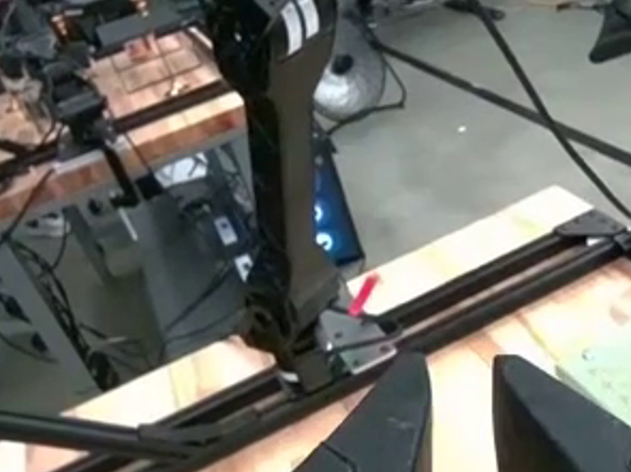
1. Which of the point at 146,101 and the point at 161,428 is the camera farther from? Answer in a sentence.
Comparing the point at 146,101 with the point at 161,428, the object at greater depth is the point at 146,101.
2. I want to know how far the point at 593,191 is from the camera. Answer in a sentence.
Along the camera's viewing axis, the point at 593,191 is 2.42 meters out.
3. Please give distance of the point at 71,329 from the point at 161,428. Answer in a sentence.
The point at 71,329 and the point at 161,428 are 1.15 meters apart.
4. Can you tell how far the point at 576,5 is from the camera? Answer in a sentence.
The point at 576,5 lies at roughly 4.08 meters from the camera.
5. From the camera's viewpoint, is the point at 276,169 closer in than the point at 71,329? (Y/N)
Y
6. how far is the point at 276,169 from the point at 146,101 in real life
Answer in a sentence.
The estimated distance from the point at 276,169 to the point at 146,101 is 1.35 meters.
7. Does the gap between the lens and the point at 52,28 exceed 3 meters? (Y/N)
N
